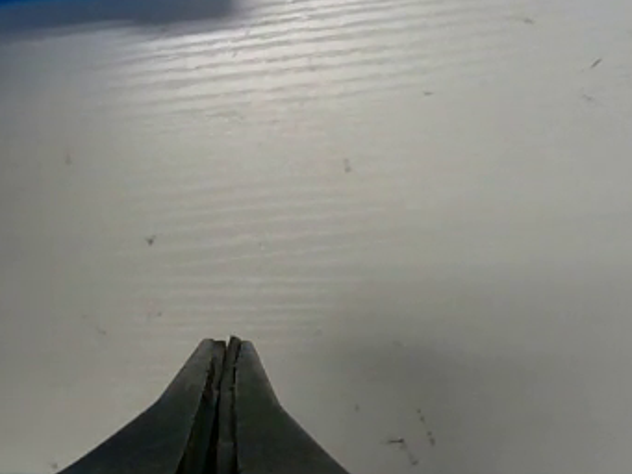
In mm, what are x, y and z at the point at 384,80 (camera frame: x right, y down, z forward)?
(23, -53, 250)

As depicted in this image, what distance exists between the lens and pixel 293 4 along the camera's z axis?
0.248m

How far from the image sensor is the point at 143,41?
0.823 ft

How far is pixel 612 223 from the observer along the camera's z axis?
0.254m

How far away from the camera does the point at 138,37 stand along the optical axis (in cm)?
25.1

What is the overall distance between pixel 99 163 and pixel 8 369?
0.087 meters

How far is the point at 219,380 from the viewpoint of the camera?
0.384 feet

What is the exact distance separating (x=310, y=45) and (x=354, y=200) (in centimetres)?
5.5

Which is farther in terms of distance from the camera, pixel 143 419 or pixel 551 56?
pixel 551 56

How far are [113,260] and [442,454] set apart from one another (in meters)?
0.139

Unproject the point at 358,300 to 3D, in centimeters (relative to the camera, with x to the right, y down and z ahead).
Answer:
(1.5, 2.3, 25.9)

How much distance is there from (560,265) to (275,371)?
106 millimetres

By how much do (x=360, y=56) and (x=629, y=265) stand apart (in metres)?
0.116

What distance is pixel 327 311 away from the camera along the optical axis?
260 millimetres

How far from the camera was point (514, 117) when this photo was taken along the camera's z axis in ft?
0.823

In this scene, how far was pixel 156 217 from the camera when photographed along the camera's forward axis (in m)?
0.258

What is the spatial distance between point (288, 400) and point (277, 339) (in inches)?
0.92

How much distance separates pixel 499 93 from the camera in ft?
0.820

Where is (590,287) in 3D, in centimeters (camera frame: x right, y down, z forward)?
(9.4, 1.8, 25.7)

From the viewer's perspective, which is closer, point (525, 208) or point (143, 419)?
point (143, 419)

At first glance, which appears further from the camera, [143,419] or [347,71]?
[347,71]
